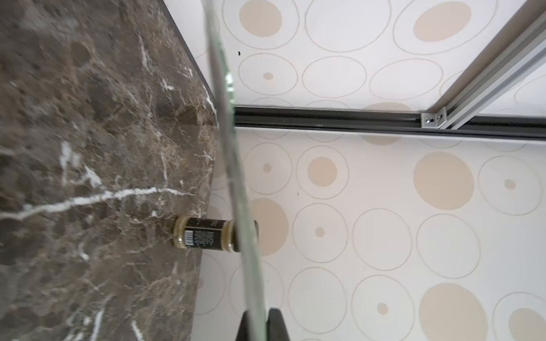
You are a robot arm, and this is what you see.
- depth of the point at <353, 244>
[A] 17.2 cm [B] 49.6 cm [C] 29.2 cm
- B
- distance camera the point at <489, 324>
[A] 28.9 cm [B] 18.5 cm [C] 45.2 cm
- C
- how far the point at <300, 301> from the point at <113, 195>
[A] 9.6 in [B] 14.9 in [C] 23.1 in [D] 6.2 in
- B
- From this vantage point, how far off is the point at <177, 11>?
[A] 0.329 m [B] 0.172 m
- A
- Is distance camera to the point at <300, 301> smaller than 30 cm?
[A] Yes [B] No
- B
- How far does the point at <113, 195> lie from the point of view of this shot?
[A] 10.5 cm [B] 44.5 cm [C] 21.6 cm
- C
